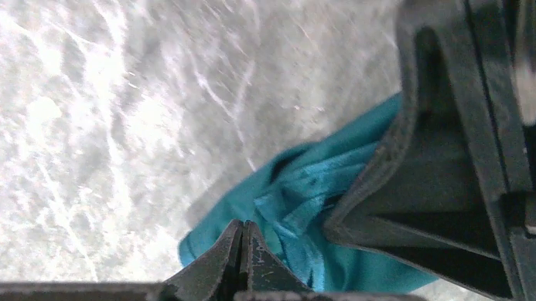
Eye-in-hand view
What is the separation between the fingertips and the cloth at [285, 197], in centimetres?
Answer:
2.5
